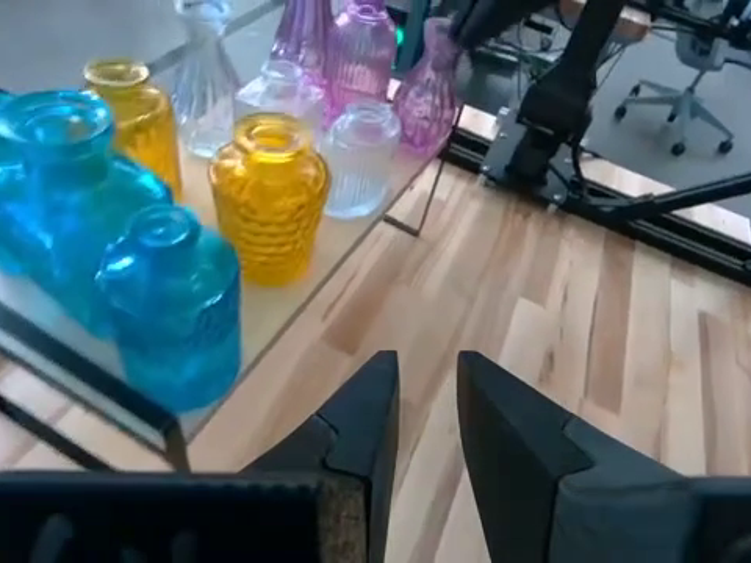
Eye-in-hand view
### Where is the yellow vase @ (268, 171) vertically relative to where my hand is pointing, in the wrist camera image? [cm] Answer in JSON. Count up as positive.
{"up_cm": 1.8}

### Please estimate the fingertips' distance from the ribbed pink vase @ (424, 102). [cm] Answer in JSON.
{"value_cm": 38.2}

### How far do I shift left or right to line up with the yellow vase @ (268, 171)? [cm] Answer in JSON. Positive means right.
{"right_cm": -8.0}

